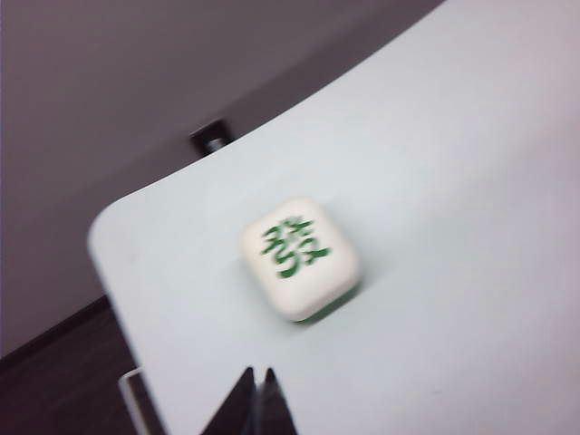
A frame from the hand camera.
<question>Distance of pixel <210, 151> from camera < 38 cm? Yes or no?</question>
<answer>No.</answer>
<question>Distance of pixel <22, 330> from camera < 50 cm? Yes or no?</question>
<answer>No.</answer>
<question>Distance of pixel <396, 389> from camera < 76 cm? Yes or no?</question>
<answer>Yes.</answer>
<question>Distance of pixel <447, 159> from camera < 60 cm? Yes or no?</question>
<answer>Yes.</answer>
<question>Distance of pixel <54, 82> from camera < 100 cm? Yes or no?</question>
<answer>Yes.</answer>
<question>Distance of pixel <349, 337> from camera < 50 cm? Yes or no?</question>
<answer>Yes.</answer>
